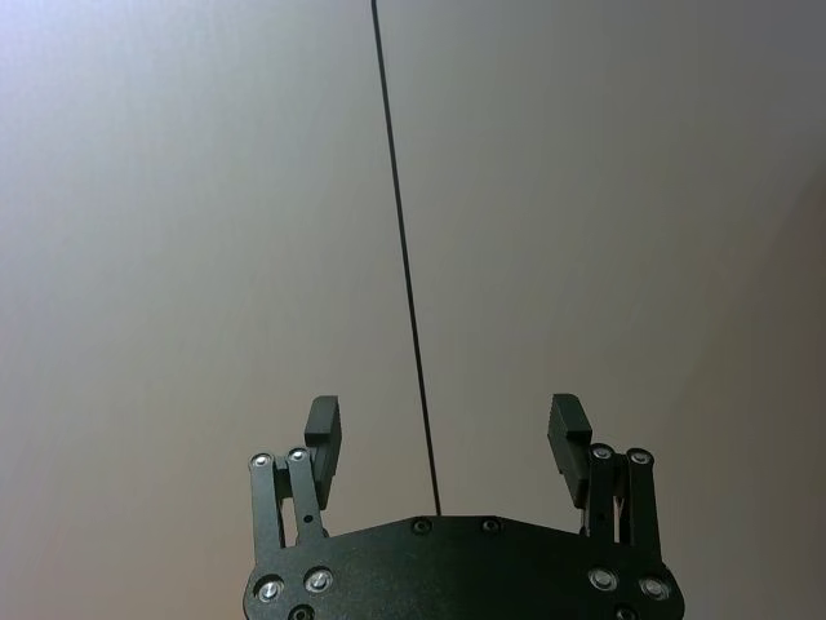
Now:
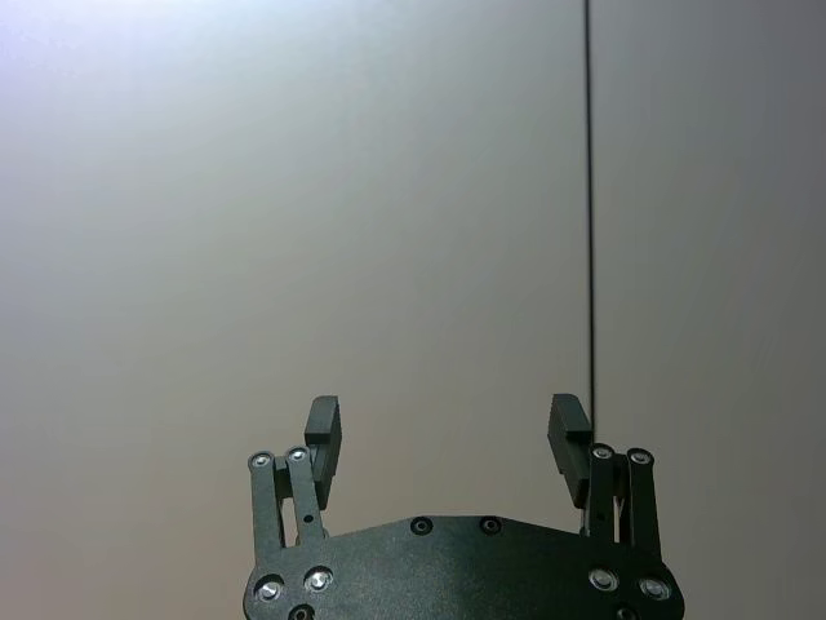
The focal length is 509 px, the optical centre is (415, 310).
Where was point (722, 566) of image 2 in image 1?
[539, 484]
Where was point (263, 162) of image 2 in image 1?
[32, 149]
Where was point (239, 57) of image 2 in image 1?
out of view
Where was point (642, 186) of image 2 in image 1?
[439, 160]
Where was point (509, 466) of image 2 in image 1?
[350, 437]
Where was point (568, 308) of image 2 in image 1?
[387, 278]
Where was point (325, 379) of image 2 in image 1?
[146, 383]
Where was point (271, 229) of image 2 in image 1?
[55, 226]
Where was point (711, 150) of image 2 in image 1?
[494, 125]
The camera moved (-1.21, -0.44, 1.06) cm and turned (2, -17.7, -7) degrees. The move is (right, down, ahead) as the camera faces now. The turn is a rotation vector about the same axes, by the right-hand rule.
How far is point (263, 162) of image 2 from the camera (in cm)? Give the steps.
In image 1: (32, 149)
Lens distortion: small
Corrected for the turn = (32, 149) rotated by (-2, 17.7, 7) degrees = (256, 161)
Parallax in x = 256 - 263 = -7 px, too small to triangulate
Estimated depth: about 43.5 cm
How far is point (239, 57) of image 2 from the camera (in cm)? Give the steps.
In image 1: out of view, so can't triangulate
Estimated depth: about 44.2 cm
